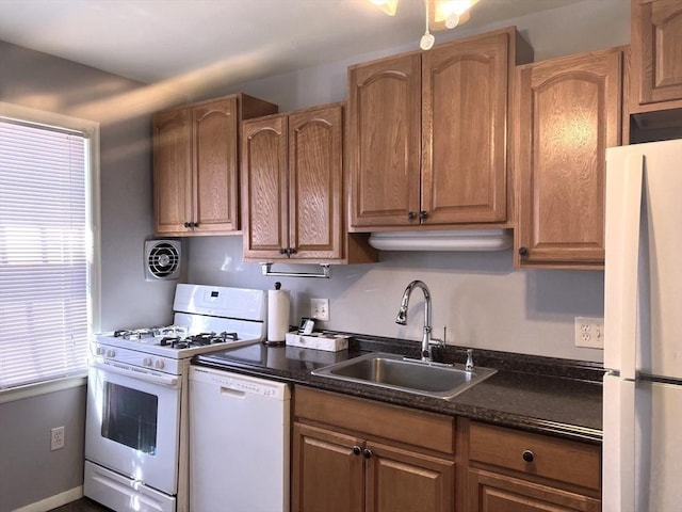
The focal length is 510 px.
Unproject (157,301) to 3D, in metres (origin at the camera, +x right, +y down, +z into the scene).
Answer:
(-1.19, 0.29, 3.27)

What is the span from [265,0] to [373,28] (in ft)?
1.74

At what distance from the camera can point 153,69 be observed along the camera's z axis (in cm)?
291

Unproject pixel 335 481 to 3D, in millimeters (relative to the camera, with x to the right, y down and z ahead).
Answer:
(-23, 899, 2018)

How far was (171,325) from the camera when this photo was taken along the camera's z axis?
3.31 meters

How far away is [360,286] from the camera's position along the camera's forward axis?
107 inches

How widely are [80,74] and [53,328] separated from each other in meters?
1.41

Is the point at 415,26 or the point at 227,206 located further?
the point at 227,206

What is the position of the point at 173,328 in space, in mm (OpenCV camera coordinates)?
(-1060, 454, 3191)

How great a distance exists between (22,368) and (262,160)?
5.37 ft

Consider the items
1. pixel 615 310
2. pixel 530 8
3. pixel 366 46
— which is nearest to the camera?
pixel 615 310

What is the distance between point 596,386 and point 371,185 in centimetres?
123

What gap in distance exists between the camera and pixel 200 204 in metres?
2.95

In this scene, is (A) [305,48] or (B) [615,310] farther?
(A) [305,48]

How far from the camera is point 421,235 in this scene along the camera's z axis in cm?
230

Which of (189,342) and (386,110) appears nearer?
(386,110)

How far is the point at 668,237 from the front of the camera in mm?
1159

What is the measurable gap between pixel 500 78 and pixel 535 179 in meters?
0.43

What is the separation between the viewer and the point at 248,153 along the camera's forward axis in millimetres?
2748

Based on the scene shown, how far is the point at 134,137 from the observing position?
311 centimetres

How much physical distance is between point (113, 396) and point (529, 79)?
8.38ft

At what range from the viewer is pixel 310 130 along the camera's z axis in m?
2.52

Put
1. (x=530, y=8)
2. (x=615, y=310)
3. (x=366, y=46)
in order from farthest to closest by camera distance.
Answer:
(x=366, y=46), (x=530, y=8), (x=615, y=310)
